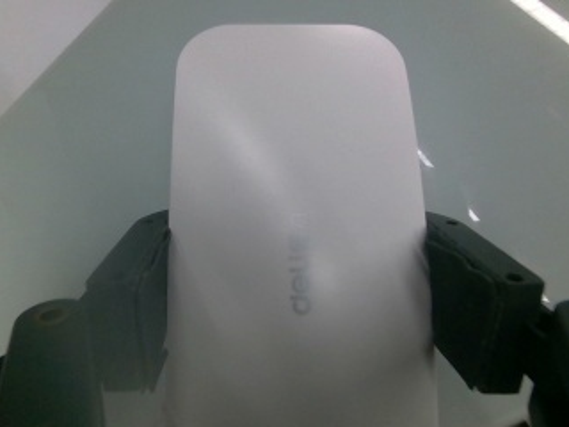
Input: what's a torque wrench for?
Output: It tightens a bolt or nut to a set torque so it isn't too loose or too tight.
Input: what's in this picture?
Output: A smooth white rounded rectangular object with a faint grey deli logo sits between two black gripper fingers, over a shiny grey-green surface.
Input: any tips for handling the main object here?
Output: Grip it evenly by its two long sides with light pressure, since the smooth shell could slip.
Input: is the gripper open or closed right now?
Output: It's partly open, with the fingers spread to either side of the object.
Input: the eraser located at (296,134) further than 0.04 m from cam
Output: Yes
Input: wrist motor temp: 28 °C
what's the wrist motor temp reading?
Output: The wrist motor is at 28 °C.
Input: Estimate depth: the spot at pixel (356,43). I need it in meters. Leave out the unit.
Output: 0.100
